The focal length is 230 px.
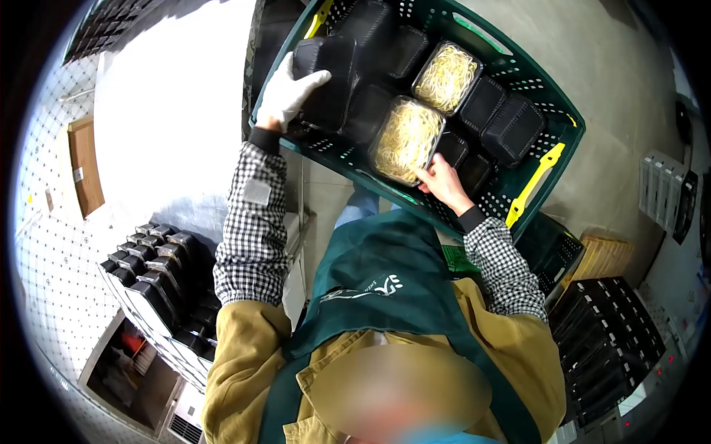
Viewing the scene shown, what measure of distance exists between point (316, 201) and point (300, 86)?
123.1cm

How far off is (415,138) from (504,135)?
8.11 inches

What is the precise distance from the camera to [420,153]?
46.2 cm

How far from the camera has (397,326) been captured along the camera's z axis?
9.34 inches

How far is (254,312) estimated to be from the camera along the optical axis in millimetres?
239

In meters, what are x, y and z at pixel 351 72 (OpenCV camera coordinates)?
(-0.010, -0.243, 0.317)

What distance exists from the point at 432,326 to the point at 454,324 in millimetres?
29

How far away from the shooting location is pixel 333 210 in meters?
1.69

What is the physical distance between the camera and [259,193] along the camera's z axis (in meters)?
0.30

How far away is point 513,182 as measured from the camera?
49.5 cm

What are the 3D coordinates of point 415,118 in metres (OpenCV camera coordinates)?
(0.123, -0.215, 0.432)

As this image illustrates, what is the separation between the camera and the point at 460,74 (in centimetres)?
41.8

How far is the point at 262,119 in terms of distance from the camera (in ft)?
0.93

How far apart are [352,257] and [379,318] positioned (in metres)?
0.28

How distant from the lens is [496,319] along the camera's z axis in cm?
21.5

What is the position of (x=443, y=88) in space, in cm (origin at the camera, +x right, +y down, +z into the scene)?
(20.2, -31.6, 44.4)

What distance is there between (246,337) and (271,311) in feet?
0.17
